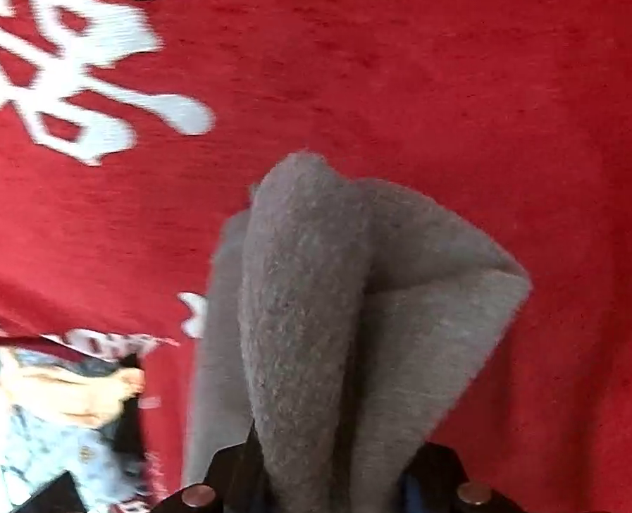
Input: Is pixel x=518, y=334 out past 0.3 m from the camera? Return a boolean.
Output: false
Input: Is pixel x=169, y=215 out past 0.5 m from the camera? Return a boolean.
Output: false
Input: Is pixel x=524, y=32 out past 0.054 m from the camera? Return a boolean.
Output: true
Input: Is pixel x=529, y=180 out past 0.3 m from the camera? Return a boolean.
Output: false
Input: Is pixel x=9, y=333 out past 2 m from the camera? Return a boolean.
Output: false
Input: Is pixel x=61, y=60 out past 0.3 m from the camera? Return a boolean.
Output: false
